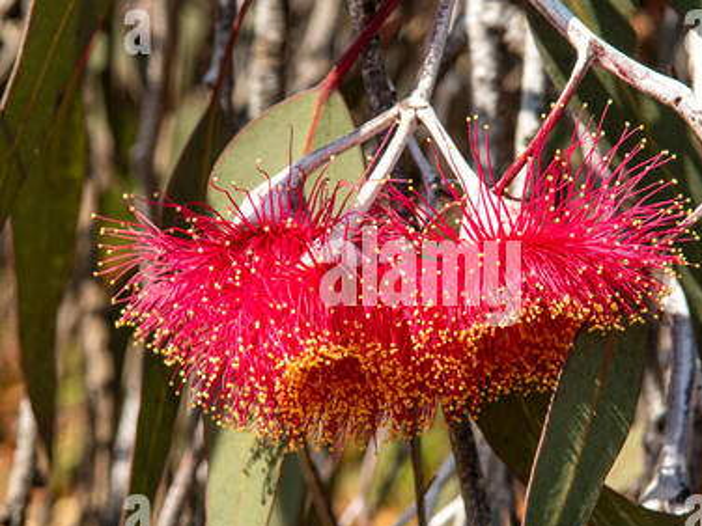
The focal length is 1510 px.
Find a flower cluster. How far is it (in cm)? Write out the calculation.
Position in the image: (396, 293)
Opposite edges: (139, 338), (682, 237)
Apparent size = √((682 − 139)² + (338 − 237)²) = 552 px
Physical size ≈ 10.1 cm
Depth = focal length × physical size / apparent size = 1510 × 10.1 / 552 = 27.6 cm
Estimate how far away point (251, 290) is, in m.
0.27
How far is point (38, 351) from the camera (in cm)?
36.3
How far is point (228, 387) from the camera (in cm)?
28.5
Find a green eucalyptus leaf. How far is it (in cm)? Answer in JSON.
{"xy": [581, 439], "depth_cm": 28.7}
